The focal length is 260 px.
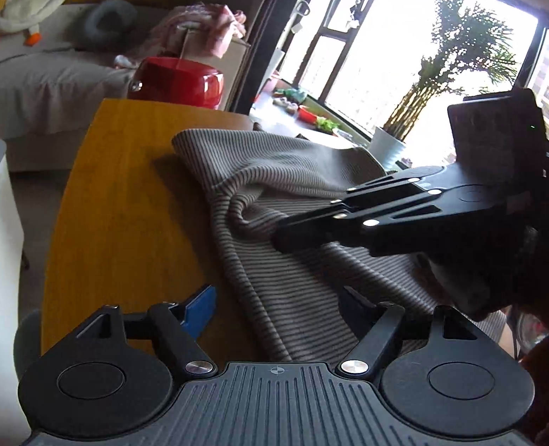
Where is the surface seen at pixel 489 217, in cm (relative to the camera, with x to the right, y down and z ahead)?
(11.0, -0.3, 10.2)

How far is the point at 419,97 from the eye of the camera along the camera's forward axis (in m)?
1.69

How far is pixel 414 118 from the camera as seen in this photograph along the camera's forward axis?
5.815 ft

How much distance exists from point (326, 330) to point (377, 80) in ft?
9.42

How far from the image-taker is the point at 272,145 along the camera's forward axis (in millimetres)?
294

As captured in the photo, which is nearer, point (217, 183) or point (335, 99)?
point (217, 183)

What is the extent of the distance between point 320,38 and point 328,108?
1.13 metres

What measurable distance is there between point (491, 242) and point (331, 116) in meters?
2.99

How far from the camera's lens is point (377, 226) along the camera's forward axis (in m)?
0.13

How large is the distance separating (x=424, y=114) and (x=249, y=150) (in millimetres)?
2247

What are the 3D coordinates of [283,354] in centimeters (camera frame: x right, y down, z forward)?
(0.5, 7.5, 13.7)

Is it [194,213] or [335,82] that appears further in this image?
[335,82]

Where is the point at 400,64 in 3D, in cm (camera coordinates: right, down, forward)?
(124.8, -159.1, 206.6)

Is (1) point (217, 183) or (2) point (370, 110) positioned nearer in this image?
(1) point (217, 183)

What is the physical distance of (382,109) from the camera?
2345 mm

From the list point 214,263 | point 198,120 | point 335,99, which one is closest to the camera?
point 214,263

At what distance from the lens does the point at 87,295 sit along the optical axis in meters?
0.12

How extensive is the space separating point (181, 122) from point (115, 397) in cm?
36.7

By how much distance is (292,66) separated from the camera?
3396 millimetres

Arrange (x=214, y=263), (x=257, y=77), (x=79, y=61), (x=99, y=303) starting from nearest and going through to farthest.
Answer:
(x=99, y=303) → (x=214, y=263) → (x=79, y=61) → (x=257, y=77)

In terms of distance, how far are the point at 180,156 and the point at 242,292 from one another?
159 mm

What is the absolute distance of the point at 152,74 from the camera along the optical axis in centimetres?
49.5

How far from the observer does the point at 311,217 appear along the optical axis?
0.17 meters
